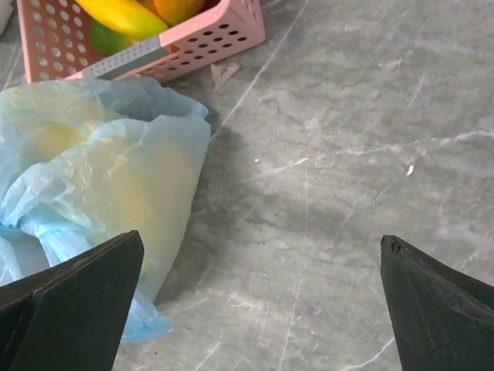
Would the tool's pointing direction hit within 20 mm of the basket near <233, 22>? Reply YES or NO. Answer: NO
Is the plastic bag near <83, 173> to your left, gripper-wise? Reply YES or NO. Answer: YES
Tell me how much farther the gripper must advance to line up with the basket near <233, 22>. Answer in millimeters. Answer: Something like 216 mm.
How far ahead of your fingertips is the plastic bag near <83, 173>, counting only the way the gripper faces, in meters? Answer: 0.109 m more.
